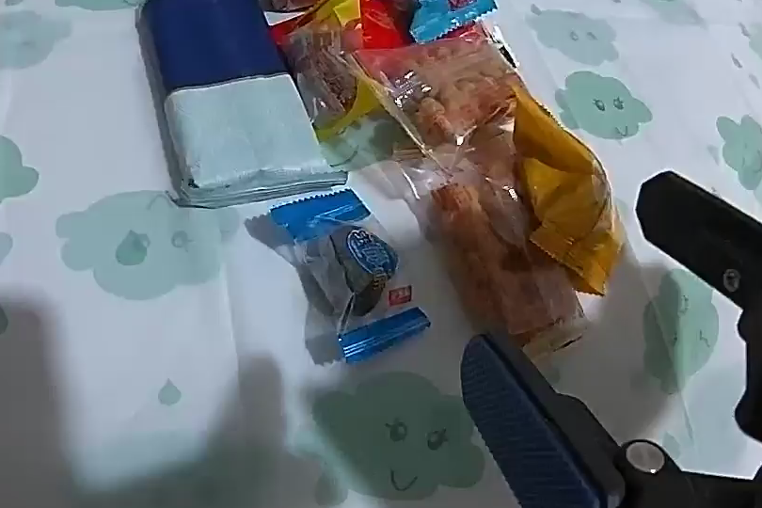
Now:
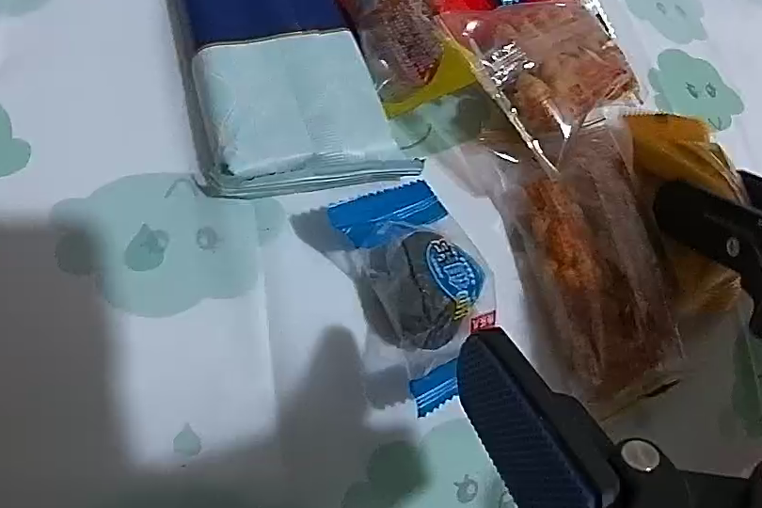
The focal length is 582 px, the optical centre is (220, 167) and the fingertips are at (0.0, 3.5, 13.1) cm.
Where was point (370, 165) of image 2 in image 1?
[304, 177]
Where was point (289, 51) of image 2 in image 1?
[240, 92]
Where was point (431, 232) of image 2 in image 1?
[353, 226]
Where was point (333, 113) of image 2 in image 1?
[275, 139]
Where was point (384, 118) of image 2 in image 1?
[316, 141]
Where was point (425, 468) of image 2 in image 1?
[361, 413]
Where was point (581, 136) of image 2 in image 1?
[477, 146]
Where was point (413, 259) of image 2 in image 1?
[337, 245]
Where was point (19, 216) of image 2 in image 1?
[30, 227]
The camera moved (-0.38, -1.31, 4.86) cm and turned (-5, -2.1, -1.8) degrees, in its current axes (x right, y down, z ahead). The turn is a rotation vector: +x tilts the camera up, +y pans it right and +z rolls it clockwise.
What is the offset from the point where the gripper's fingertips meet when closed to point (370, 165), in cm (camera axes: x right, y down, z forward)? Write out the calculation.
Match in image 1: (304, 177)
Lens distortion: small
With the camera's turn undone = (304, 177) rotated by (5, 2.1, 1.8) degrees = (327, 129)
Disparity in x = 327 - 370 = -43 px
Pixels from centre = 327 - 220 = 107 px
Depth = (focal length * move right - pixels from centre * move ahead) / disparity = (582 * (-0.38) - 107 * 4.86) / (-43) = (-221.16 - 520.02) / (-43) = -741.18 / (-43) = 17.2 cm
Right of the camera = (x - centre x) * depth / focal length = (370 - 220) * 17.2 / 582 = 4.4 cm
Down from the camera = (y - centre y) * depth / focal length = (165 - 167) * 17.2 / 582 = -0.1 cm
From the fingertips = (right, down, depth) - fingertips = (4.4, -0.1, 17.2) - (0.0, 3.5, 13.1) = (4.4, -3.6, 4.1) cm
Would the fingertips close on that exact spot? no
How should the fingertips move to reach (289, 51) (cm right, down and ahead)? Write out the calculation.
Match in image 1: (240, 92)
Lens distortion: small
With the camera's turn undone = (240, 92) rotated by (5, 2.1, 1.8) degrees = (265, 40)
Disparity in x = 265 - 289 = -24 px
Pixels from centre = 265 - 220 = 45 px
Depth = (focal length * move right - pixels from centre * move ahead) / disparity = (582 * (-0.38) - 45 * 4.86) / (-24) = (-221.16 - 218.7) / (-24) = -439.86 / (-24) = 18.3 cm
Right of the camera = (x - centre x) * depth / focal length = (289 - 220) * 18.3 / 582 = 2.2 cm
Down from the camera = (y - centre y) * depth / focal length = (51 - 167) * 18.3 / 582 = -3.6 cm
From the fingertips = (right, down, depth) - fingertips = (2.2, -3.6, 18.3) - (0.0, 3.5, 13.1) = (2.2, -7.1, 5.2) cm
Would the fingertips close on that exact spot? no
